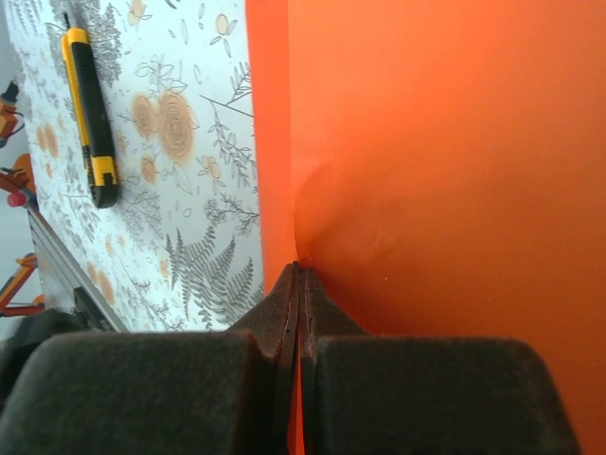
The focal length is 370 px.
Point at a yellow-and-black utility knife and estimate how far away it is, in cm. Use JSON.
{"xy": [91, 104], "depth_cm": 29.7}
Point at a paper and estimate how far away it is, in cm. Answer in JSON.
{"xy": [436, 172], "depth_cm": 13.0}
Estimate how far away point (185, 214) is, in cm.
25.8
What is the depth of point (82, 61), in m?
0.290
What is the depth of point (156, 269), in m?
0.314
